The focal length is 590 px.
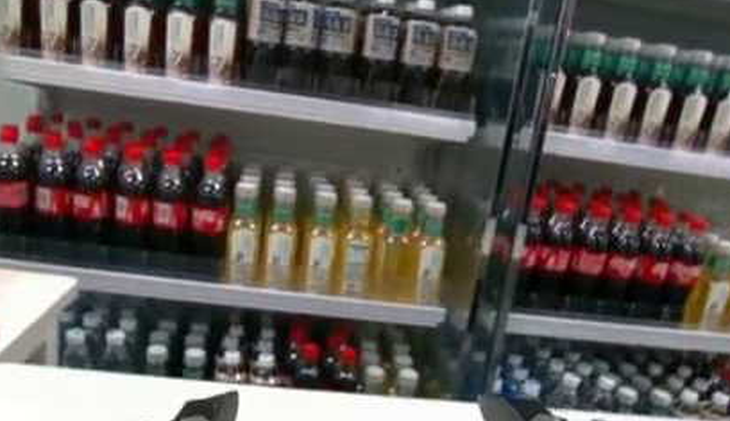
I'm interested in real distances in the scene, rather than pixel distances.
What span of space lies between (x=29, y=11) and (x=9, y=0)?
0.040 meters

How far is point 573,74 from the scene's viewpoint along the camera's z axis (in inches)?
45.95

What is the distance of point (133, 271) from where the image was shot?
1051 mm

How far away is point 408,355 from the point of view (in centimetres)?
129.0

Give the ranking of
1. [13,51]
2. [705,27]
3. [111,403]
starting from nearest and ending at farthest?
1. [111,403]
2. [13,51]
3. [705,27]

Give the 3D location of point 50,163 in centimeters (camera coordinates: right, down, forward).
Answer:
(-55.1, -8.1, 100.5)

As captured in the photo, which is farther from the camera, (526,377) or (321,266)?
(526,377)

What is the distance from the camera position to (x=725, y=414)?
50.48 inches

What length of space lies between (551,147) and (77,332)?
94.1 cm

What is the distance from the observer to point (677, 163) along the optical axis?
46.58 inches

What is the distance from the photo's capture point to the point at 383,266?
1138mm

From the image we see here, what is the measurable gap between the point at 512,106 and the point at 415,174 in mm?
433

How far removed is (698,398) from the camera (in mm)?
1320

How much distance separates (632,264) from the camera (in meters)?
1.212

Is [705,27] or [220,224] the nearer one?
[220,224]

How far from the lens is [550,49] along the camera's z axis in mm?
1000

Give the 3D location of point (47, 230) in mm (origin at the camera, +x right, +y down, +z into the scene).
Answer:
(-570, 35, 1020)

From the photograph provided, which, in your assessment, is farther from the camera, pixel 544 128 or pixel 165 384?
pixel 544 128

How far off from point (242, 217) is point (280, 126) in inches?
13.48

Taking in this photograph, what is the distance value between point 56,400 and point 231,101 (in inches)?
25.18

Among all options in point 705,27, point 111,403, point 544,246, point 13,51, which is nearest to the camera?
point 111,403

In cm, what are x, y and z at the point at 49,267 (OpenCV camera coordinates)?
(-55.9, 10.1, 100.0)

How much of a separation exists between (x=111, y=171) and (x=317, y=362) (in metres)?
0.529
